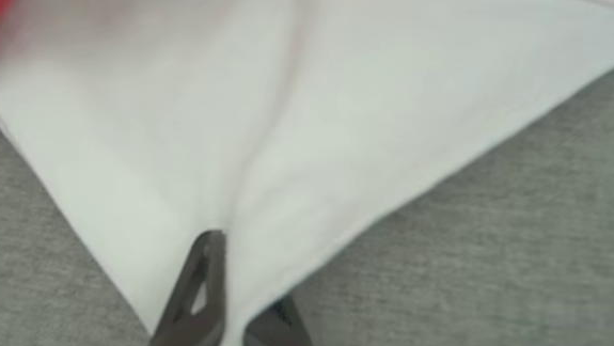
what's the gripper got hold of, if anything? a piece of white fabric
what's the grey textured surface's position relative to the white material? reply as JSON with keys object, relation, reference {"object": "grey textured surface", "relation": "under", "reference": "white material"}
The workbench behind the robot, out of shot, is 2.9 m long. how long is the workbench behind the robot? 2.9 m
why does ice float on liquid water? Ice is less dense than liquid water because water expands as it freezes.
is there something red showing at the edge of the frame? Yes, there's a bit of red in the top left corner.
Range to the spot at pixel (487,204)? ~105 mm
